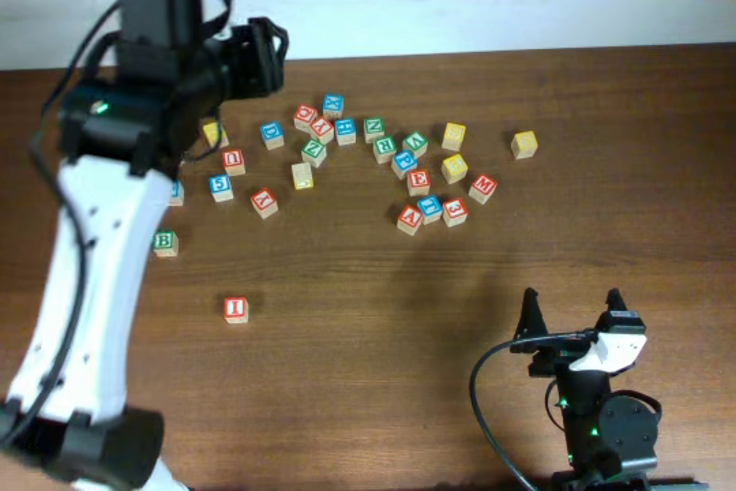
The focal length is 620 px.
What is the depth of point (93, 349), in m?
0.415
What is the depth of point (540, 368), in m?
0.721
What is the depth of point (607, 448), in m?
0.606
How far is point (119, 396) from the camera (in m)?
0.442
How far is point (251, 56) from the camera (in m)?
0.576
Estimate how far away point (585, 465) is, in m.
0.672
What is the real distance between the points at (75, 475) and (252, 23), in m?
0.417
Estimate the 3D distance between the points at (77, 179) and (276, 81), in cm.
23.2
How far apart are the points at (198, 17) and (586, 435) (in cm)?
53.8
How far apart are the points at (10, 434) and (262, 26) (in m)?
0.390
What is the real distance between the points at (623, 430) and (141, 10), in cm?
56.1
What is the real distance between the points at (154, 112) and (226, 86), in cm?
13.5
